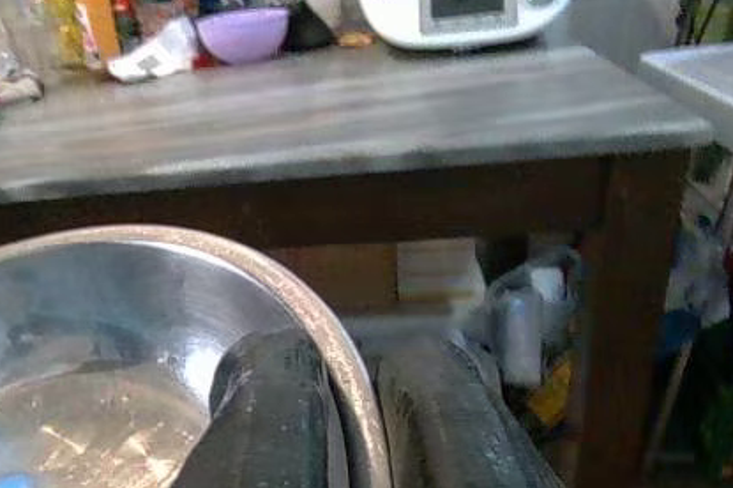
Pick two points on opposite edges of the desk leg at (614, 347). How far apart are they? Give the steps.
Physical size ≈ 6.6 cm
Edges: (583, 343), (652, 354)
Size in the image = √((652 - 583)² + (354 - 343)²) = 70 px
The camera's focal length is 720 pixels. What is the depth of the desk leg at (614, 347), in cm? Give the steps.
Depth = focal length × physical size / size in the image = 720 × 6.6 / 70 = 67.9 cm
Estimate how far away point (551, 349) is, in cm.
108.1
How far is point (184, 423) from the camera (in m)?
0.156
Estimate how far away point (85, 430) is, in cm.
16.8
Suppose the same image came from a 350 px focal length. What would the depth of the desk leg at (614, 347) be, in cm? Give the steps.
Depth = focal length × physical size / size in the image = 350 × 6.6 / 70 = 33.0 cm
